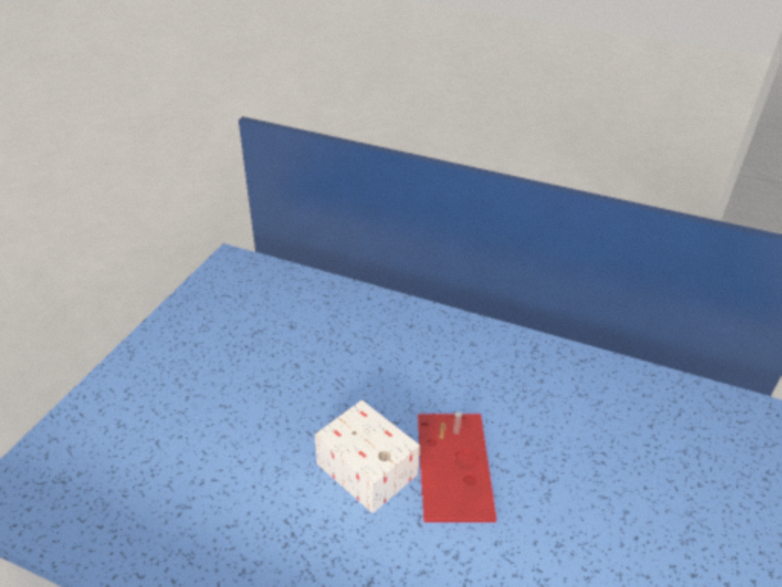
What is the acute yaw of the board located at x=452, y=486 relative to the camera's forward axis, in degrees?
2
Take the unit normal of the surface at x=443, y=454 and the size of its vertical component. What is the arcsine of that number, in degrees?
89
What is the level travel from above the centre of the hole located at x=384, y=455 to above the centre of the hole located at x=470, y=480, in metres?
0.137
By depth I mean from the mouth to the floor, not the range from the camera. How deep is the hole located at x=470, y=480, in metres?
0.007
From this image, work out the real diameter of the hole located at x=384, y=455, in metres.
0.020
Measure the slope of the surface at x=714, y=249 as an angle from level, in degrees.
90
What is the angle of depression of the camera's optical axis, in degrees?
40
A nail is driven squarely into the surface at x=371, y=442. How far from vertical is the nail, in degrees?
0
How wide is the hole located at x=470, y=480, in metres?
0.021
